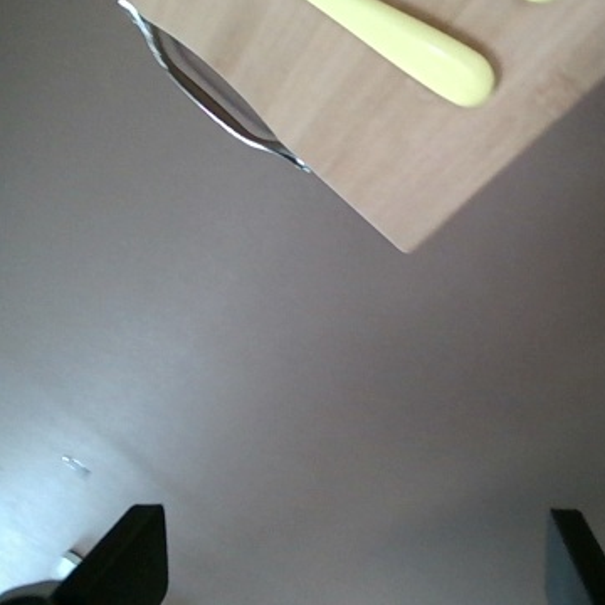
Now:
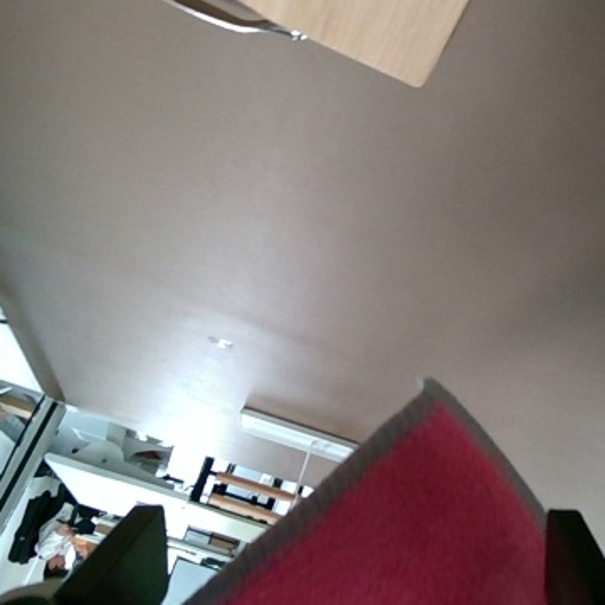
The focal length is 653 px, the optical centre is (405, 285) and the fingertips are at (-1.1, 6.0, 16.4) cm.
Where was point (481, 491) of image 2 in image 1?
out of view
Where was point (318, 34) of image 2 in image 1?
[324, 170]
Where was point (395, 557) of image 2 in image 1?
out of view
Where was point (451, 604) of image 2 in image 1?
out of view
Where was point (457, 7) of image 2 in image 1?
[470, 188]
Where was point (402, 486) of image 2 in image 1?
out of view
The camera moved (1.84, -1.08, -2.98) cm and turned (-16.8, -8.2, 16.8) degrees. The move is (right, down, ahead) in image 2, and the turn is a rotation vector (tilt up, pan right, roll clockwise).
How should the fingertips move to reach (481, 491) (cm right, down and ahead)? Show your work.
Match in image 1: out of view, so can't triangulate
Depth ≈ 21.8 cm
Right of the camera = (x - centre x) · depth / focal length = (481 - 405) · 21.8 / 653 = 2.5 cm
Down from the camera = (y - centre y) · depth / focal length = (491 - 285) · 21.8 / 653 = 6.9 cm
From the fingertips = (right, down, depth) - fingertips = (2.5, 6.9, 21.8) - (-1.1, 6.0, 16.4) = (3.6, 0.9, 5.4) cm
Would closing now pinch that exact spot? no
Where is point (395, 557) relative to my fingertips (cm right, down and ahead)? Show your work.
Match in image 1: out of view, so can't triangulate
Depth ≈ 19.3 cm
Right of the camera = (x - centre x) · depth / focal length = (395 - 405) · 19.3 / 653 = -0.3 cm
Down from the camera = (y - centre y) · depth / focal length = (557 - 285) · 19.3 / 653 = 8.0 cm
From the fingertips = (right, down, depth) - fingertips = (-0.3, 8.0, 19.3) - (-1.1, 6.0, 16.4) = (0.8, 2.0, 2.9) cm
Would closing now pinch that exact spot? no
